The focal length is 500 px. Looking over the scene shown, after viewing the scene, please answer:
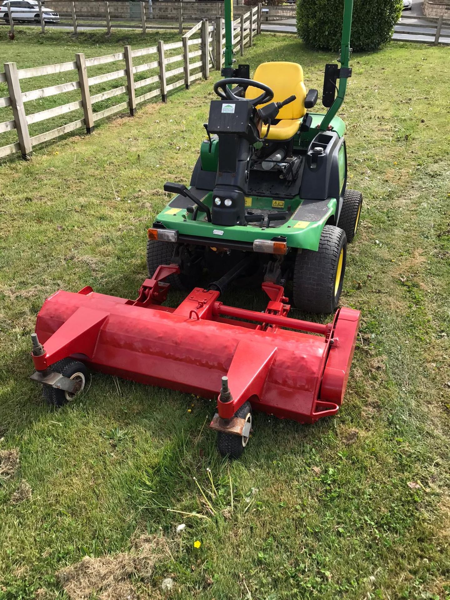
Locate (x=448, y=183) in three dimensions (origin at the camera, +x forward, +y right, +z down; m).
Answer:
(6.50, 2.90, -1.52)

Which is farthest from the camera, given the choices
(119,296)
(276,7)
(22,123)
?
(276,7)

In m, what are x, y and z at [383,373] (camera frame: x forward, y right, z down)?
(3.42, 1.08, 0.50)

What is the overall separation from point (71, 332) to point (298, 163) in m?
2.46

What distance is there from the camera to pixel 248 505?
2508 mm

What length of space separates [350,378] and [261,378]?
884 millimetres

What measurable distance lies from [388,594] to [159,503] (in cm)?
112

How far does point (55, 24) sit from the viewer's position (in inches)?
909

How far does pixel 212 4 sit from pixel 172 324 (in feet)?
78.1

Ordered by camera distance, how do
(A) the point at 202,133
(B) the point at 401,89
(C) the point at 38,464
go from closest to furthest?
(C) the point at 38,464, (A) the point at 202,133, (B) the point at 401,89

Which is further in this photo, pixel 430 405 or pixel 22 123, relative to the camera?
pixel 22 123

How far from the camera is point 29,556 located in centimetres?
229

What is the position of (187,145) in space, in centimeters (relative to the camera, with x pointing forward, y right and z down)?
(813, -60, -251)

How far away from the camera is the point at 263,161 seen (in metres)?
4.30

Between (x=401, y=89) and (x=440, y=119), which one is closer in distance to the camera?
(x=440, y=119)

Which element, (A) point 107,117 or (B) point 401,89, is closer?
(A) point 107,117

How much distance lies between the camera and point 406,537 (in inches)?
92.5

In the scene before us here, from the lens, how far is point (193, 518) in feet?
8.02

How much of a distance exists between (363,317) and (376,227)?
1.85m

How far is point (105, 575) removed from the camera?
2.21 meters

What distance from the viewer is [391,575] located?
7.23 ft

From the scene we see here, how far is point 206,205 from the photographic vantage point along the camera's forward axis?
4.17 m

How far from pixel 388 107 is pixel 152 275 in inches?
310
